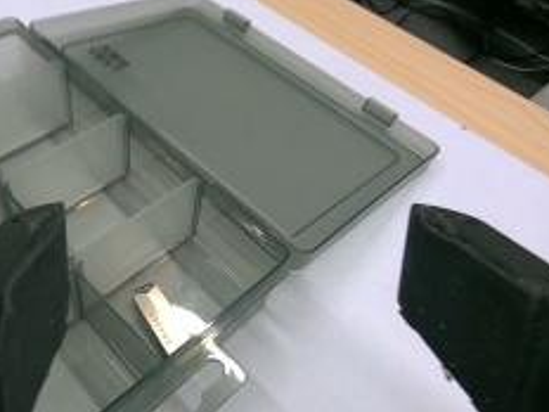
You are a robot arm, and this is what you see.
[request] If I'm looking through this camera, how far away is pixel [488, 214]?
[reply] Roughly 28.8 cm.
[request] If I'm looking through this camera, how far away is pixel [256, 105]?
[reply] Roughly 30.3 cm.
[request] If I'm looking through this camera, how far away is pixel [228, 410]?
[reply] Roughly 19.4 cm.
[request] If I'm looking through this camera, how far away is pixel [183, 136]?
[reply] Roughly 27.0 cm.
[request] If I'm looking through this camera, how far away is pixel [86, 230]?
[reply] Roughly 22.8 cm.
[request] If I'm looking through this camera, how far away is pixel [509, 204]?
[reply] Roughly 29.6 cm.
